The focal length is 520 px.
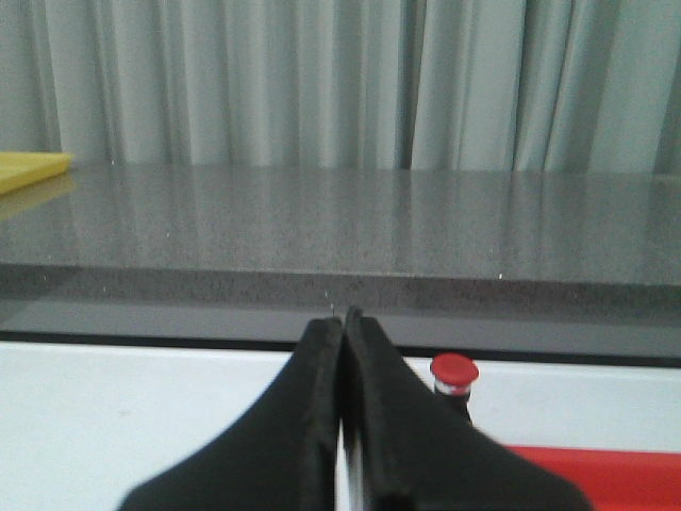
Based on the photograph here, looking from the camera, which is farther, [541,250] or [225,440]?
[541,250]

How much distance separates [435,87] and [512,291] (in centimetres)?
65.9

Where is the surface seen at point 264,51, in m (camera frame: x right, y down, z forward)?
(-0.159, -0.373, 1.084)

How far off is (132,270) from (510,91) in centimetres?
82.7

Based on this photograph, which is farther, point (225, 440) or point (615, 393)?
point (615, 393)

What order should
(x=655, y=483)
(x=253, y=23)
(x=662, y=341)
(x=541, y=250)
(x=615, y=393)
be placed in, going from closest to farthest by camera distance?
(x=655, y=483), (x=615, y=393), (x=662, y=341), (x=541, y=250), (x=253, y=23)

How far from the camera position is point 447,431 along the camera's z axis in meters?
0.073

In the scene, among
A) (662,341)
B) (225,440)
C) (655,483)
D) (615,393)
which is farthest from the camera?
(662,341)

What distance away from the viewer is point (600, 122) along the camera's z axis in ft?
3.724

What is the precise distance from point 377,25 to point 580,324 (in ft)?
2.490

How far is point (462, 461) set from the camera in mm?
65

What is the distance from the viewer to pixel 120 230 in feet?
2.314

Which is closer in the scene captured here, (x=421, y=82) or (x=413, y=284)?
(x=413, y=284)

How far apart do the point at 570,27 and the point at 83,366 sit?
3.382 feet

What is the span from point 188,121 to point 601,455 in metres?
1.011

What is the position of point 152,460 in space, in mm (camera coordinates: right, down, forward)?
(-153, 185, 425)

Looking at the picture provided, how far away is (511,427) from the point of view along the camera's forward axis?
1.531ft

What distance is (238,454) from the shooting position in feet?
0.221

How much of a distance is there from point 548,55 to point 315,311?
2.559 feet

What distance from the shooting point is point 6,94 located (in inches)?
45.27

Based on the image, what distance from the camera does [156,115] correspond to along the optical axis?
117.4 cm

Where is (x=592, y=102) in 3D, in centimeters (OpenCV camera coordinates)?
(53.4, -27.5, 112.0)

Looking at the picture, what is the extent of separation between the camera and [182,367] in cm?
56.1
